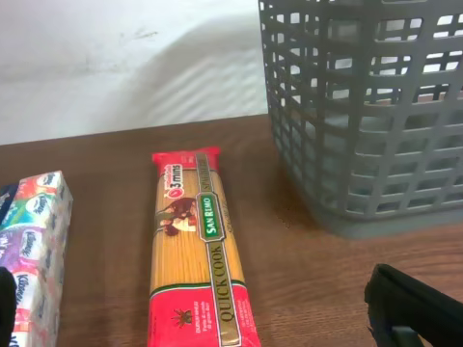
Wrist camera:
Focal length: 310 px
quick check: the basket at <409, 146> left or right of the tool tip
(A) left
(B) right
B
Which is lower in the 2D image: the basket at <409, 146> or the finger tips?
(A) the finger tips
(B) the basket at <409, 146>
A
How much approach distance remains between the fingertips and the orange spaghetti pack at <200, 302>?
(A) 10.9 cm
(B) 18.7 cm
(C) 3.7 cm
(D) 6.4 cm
A
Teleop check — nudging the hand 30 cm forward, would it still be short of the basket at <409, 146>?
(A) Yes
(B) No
B
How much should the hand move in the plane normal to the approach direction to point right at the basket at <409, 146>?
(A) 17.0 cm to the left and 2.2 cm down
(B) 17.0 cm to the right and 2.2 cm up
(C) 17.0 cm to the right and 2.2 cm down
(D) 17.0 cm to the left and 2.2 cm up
C
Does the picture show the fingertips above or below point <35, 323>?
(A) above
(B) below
A
